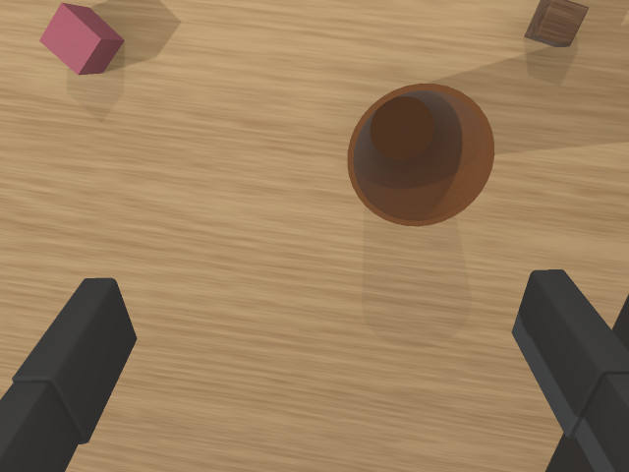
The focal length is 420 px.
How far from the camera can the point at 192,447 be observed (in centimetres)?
43.7

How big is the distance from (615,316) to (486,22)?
24.5cm

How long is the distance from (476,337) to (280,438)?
8.44 inches

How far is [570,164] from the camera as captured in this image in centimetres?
29.1

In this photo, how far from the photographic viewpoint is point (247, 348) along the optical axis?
379 mm

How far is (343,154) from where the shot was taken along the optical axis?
0.303 m

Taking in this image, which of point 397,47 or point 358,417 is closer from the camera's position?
point 397,47

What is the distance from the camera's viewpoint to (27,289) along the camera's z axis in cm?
37.7

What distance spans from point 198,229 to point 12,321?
0.213 meters

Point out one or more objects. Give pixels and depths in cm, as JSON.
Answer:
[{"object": "cube", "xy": [556, 22], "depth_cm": 24.0}, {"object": "cup", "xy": [421, 154], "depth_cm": 29.1}]

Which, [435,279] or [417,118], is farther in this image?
[435,279]

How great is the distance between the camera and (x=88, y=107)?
0.307 metres

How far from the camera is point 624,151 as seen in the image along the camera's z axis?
0.932 feet

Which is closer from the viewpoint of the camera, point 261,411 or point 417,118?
point 417,118

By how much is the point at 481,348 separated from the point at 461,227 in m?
0.113

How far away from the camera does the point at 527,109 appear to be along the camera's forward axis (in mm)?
280

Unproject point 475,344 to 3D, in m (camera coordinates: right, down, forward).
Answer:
(0.135, 0.091, 0.355)

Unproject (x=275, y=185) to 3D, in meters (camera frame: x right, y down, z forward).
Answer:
(-0.029, -0.038, 0.317)
